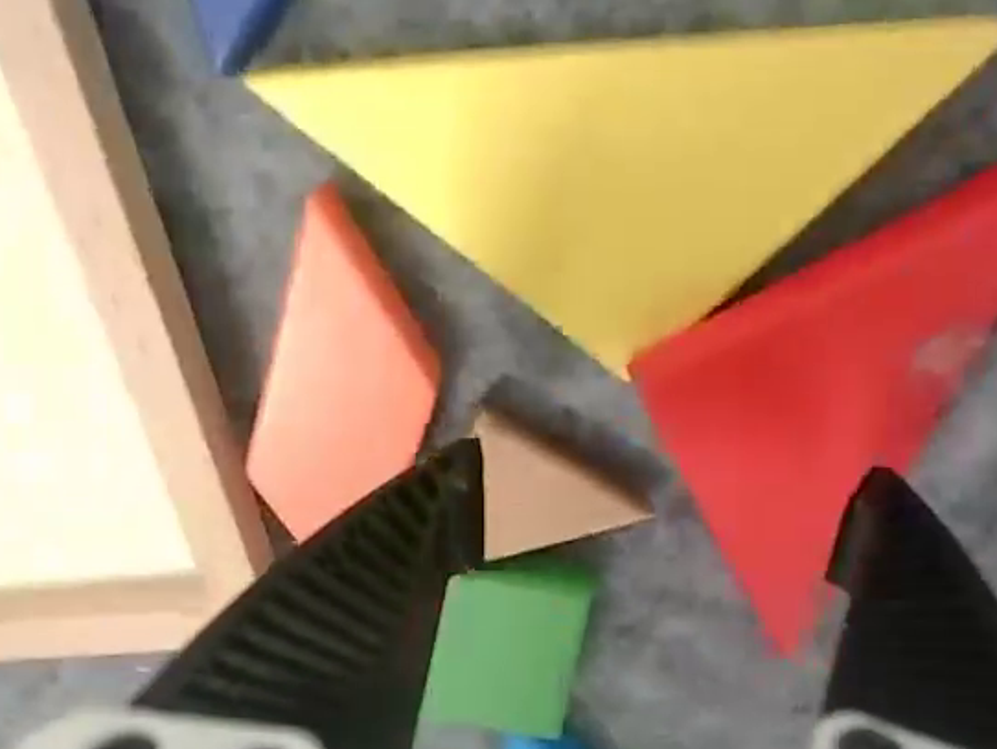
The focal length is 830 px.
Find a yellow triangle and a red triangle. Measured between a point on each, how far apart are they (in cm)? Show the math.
Yellow triangle: at (620, 179), depth ≈ 11.7 cm
Red triangle: at (821, 380), depth ≈ 12.6 cm
Difference across the image ≈ 4.2 cm
Depth difference = 12.6 - 11.7 = 0.9 cm
Total distance = √(difference across the image² + depth difference²) = √(4.2² + 0.9²) = 4.3 cm
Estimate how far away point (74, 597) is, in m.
0.159
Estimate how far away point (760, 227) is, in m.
0.119
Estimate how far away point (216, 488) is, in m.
0.141
